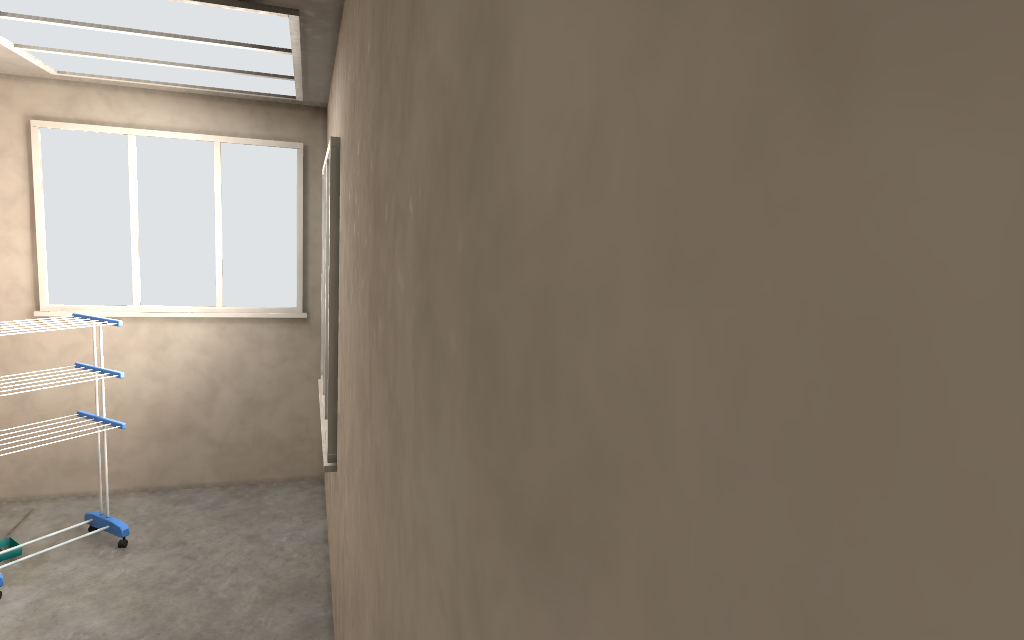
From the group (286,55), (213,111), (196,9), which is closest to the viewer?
(196,9)

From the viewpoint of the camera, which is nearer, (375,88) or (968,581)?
(968,581)

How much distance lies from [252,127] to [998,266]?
15.450ft

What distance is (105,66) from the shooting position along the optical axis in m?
3.466

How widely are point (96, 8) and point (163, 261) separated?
2005mm

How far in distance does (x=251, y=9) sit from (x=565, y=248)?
2.565 m

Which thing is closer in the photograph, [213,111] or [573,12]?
[573,12]

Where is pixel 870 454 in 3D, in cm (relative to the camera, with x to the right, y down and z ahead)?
(8.2, 3.1, 14.4)

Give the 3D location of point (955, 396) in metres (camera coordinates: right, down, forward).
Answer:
(0.088, 0.015, 0.126)

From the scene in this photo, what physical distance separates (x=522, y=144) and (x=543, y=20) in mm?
69

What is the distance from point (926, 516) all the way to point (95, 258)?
15.892 feet

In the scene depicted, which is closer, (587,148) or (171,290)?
(587,148)

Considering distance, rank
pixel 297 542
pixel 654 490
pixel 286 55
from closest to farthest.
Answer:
1. pixel 654 490
2. pixel 286 55
3. pixel 297 542

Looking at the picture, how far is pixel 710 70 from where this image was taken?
20.3cm

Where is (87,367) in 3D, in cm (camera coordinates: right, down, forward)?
(-242.9, 27.2, 360.7)

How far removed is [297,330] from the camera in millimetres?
4527

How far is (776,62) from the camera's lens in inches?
6.85

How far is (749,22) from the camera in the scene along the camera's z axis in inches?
7.28

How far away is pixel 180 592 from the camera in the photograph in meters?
3.206

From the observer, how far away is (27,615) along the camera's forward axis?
2965 mm

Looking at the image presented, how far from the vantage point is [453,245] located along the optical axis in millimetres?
560

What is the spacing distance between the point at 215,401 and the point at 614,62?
4720 mm

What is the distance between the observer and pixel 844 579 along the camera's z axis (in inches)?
5.96
